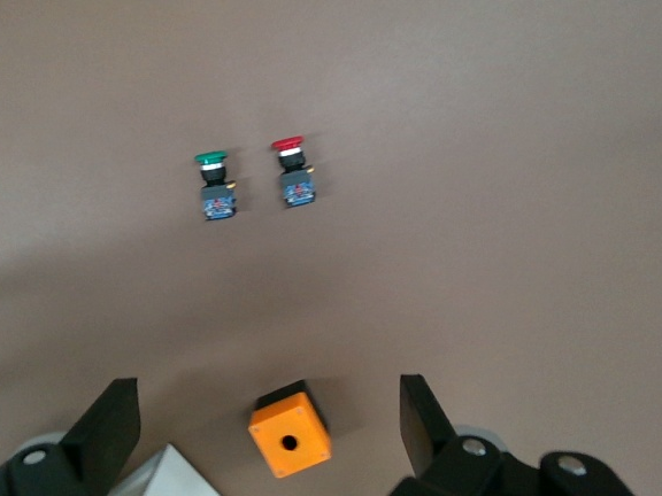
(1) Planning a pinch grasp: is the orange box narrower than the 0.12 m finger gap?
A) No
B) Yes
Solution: B)
